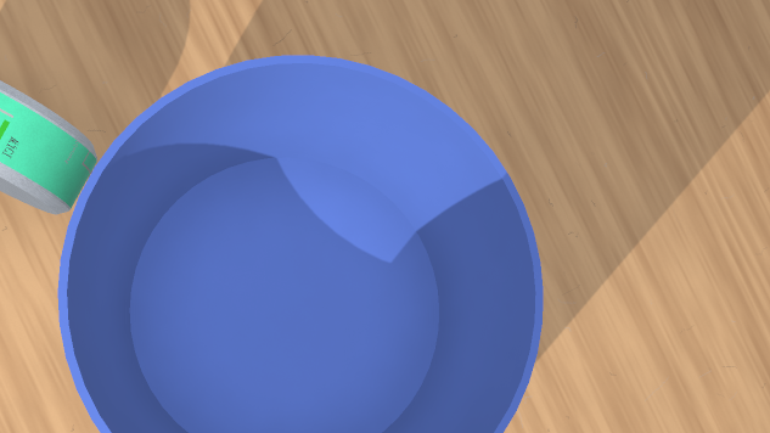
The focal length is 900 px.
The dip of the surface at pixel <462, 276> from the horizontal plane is 79°.
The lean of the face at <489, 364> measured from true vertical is 6°.
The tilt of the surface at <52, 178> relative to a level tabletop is 57°.
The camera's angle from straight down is 15°.
